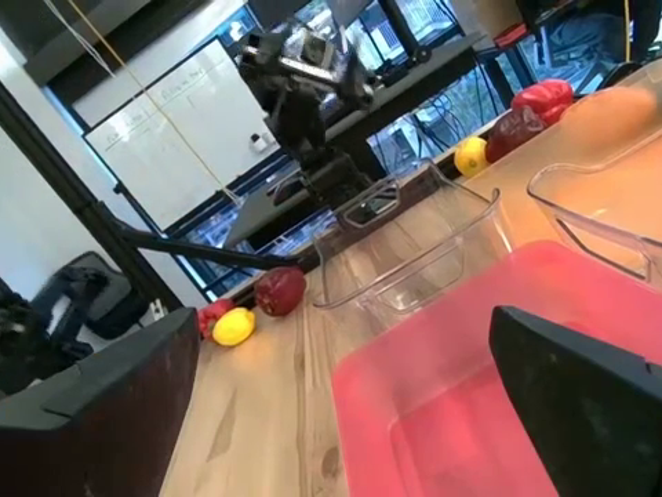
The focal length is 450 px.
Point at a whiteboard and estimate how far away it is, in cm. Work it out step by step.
Pixel: (148, 149)
Opposite edges: (151, 87), (221, 186)
Size in the image = √((221 - 151)² + (186 - 87)²) = 121 px
Physical size ≈ 82.8 cm
Depth = focal length · physical size / size in the image = 450 · 82.8 / 121 = 307.9 cm
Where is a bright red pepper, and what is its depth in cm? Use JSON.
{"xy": [546, 97], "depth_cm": 63.2}
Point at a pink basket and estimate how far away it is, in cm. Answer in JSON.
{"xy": [433, 435], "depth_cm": 32.1}
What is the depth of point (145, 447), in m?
0.079
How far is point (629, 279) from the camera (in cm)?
23.6
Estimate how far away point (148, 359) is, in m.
0.079
